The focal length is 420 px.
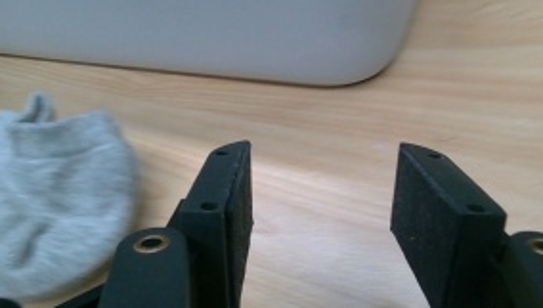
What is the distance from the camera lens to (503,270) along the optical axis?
2.64 inches

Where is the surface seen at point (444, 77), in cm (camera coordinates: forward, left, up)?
(17.8, -7.5, 3.3)

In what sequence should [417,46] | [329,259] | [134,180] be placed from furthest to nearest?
[417,46], [134,180], [329,259]

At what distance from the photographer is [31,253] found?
5.64 inches

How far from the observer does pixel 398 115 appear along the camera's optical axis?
0.168 meters

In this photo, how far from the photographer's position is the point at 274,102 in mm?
191

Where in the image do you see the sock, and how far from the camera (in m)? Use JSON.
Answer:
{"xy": [0, 196], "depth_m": 0.163}

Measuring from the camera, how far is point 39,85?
0.246 metres

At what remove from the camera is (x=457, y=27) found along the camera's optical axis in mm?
200

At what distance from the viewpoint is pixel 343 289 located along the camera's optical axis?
0.411 feet

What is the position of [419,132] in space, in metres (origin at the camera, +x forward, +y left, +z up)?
(0.160, -0.058, 0.008)

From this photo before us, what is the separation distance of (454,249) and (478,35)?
15.6 cm

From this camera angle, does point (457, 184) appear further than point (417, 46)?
No

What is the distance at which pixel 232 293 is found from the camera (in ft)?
0.258

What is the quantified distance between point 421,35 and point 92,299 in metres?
0.187

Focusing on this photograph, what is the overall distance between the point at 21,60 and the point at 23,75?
2.1cm

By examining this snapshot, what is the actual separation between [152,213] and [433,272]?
0.369ft

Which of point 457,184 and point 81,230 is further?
point 81,230
